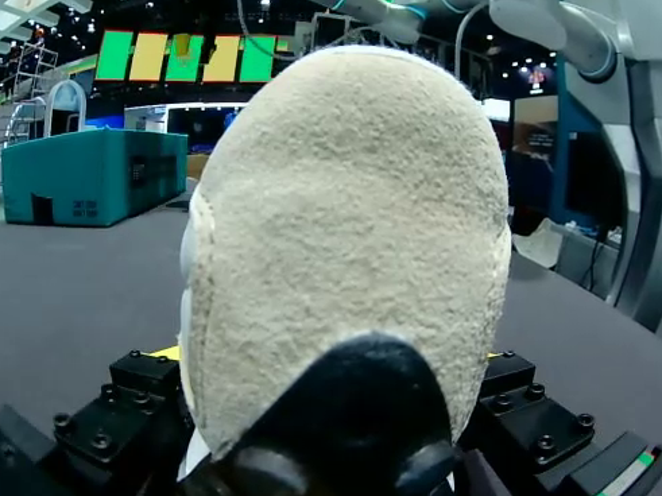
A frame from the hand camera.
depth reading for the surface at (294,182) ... 5cm.
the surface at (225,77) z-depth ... 384cm.
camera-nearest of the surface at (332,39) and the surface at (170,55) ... The surface at (332,39).
